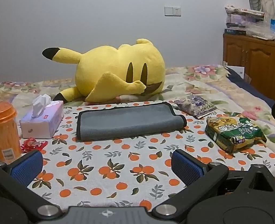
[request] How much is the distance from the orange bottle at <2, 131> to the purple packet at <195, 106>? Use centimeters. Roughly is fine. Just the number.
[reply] 56
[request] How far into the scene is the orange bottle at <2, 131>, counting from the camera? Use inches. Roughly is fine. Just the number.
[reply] 13
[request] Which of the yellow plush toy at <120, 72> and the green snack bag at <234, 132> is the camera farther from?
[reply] yellow plush toy
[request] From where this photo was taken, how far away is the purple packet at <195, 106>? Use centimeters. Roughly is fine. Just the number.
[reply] 65
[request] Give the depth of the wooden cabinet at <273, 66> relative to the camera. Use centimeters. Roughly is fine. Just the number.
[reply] 128
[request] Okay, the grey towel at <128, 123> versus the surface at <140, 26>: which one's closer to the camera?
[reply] grey towel at <128, 123>
